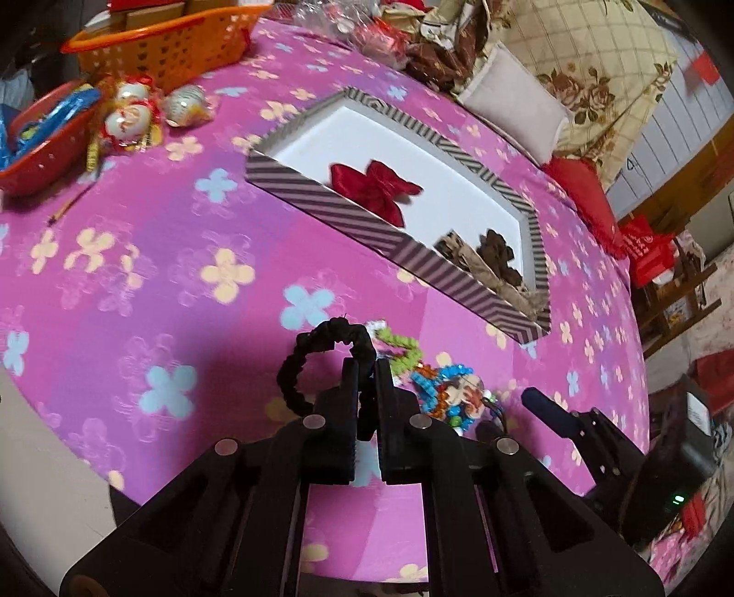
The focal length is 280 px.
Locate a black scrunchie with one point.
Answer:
[317,353]

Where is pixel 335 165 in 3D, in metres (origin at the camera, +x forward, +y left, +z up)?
(0.221, 0.023, 0.115)

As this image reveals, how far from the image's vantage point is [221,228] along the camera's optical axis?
193mm

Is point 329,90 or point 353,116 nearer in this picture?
point 353,116

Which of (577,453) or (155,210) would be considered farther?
(577,453)

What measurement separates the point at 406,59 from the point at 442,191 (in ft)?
2.268

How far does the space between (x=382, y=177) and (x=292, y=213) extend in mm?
102

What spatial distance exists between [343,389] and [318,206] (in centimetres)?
16.4

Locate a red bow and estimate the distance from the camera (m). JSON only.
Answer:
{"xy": [374, 188], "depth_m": 0.239}

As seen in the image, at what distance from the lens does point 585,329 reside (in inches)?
14.29

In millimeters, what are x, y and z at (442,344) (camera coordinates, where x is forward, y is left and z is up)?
(228, -67, -37)

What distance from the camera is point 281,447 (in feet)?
0.221

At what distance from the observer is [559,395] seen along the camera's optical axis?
0.268 meters

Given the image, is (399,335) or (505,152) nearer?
(399,335)

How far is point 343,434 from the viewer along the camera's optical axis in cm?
7.5

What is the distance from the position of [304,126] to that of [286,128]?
4.5 centimetres

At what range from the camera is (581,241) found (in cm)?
54.7

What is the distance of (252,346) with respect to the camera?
0.168 metres

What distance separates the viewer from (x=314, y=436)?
2.89 inches
